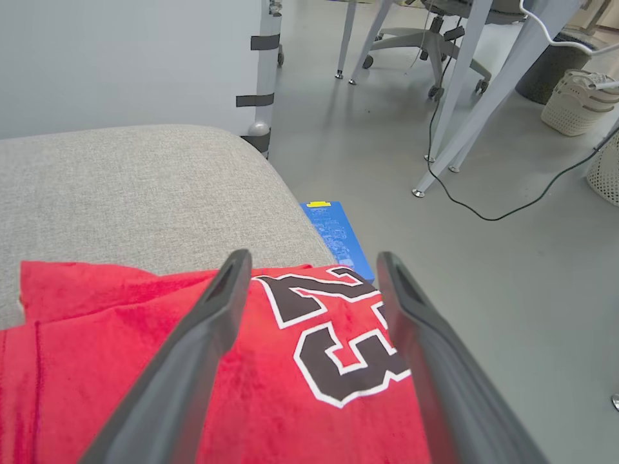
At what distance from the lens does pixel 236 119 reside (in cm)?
58.1

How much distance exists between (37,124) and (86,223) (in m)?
0.336

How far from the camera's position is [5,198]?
234mm

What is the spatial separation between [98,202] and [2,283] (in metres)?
0.089

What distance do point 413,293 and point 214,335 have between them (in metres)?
0.053

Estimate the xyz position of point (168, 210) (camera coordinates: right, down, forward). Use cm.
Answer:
(-12.1, -1.9, 26.8)

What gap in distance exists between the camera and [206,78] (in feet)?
1.648

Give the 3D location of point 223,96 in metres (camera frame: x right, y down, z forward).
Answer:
(-0.148, -0.233, 0.538)

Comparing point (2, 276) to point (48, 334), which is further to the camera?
point (2, 276)

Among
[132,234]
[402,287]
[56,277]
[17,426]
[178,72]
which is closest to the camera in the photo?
[402,287]

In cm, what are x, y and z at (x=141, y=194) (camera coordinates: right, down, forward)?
(-14.7, -3.3, 27.3)

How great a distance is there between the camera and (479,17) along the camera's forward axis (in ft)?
2.917

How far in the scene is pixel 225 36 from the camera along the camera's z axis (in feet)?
1.534

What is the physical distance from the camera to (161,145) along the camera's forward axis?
336 mm

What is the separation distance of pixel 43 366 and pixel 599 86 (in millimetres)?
2058

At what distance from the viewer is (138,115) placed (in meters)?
0.494

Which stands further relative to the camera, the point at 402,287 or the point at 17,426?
the point at 17,426

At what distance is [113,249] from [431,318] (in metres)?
0.227

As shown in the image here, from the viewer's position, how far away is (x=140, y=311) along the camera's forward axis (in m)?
0.170

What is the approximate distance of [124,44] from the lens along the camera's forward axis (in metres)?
0.417

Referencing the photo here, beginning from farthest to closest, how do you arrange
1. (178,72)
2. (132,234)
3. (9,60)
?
(178,72), (9,60), (132,234)

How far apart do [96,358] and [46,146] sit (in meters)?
0.253

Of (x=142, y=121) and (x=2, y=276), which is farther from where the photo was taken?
(x=142, y=121)
